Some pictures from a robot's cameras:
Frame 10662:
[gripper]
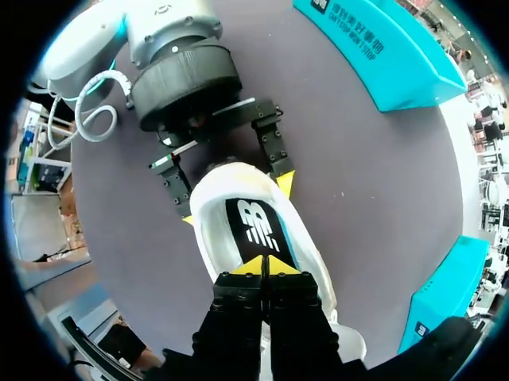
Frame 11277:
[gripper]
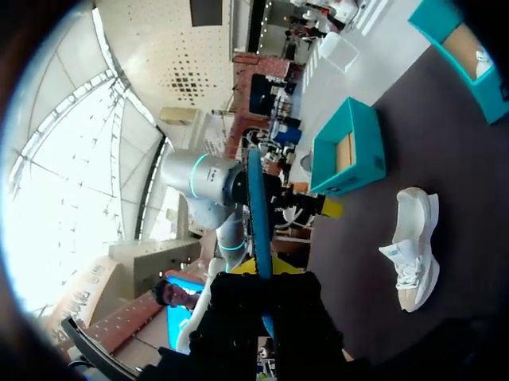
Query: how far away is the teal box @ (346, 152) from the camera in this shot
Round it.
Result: 0.73 m
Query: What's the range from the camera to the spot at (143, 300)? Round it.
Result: 2.49 m
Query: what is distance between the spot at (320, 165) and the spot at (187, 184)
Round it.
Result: 0.67 m
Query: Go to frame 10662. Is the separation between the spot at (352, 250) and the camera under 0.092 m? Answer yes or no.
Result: no
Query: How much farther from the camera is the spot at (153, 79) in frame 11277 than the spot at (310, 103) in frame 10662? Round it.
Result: 4.49 m
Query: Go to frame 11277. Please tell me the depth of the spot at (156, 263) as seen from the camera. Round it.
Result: 5.10 m
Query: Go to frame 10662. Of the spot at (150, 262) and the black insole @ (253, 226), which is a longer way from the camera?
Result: the spot at (150, 262)
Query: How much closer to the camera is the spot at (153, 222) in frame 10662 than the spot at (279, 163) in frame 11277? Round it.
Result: 4.83 m
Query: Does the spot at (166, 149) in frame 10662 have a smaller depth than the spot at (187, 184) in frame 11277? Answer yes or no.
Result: yes
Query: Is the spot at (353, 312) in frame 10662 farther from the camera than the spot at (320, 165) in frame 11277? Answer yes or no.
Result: no
